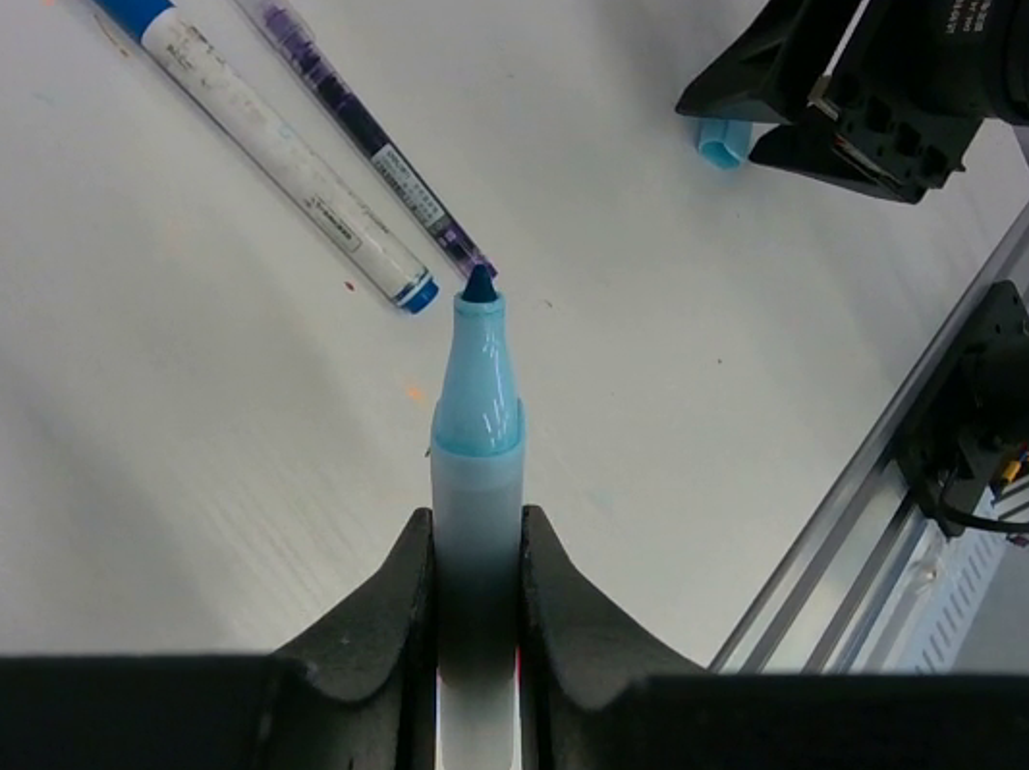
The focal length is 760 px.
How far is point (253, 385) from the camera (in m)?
0.227
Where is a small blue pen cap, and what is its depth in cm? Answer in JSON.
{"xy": [721, 137], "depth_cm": 34.8}
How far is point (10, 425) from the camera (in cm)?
19.2
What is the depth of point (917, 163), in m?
0.295
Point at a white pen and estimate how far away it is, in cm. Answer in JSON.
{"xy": [180, 49], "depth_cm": 21.7}
